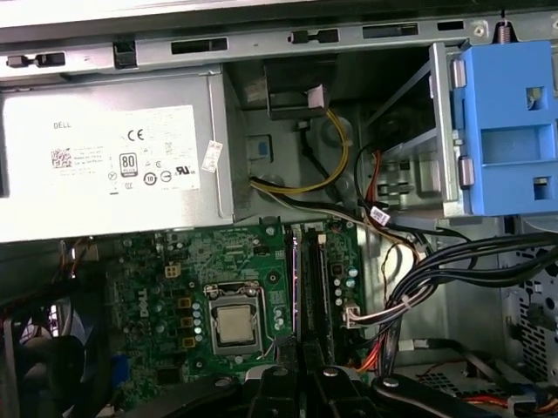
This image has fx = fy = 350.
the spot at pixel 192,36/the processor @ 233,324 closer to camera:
The spot at pixel 192,36.
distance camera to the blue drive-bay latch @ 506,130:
16.5 centimeters.
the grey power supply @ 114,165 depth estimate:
17.5 centimeters.
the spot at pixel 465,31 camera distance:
16.5 centimeters.
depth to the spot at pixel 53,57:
16.4 centimeters.
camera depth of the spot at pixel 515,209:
16.1 centimeters.
